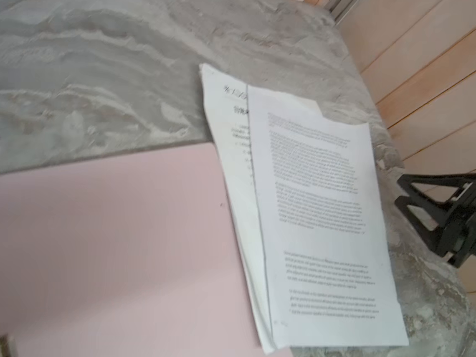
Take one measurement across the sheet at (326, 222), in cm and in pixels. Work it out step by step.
Real size ≈ 29.9 cm
Edges: (314, 114), (341, 346)
Size in the image = √((341 - 314)² + (346 - 114)²) = 234 px
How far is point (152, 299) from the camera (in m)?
0.230
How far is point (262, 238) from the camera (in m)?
0.306
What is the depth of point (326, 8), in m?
0.591
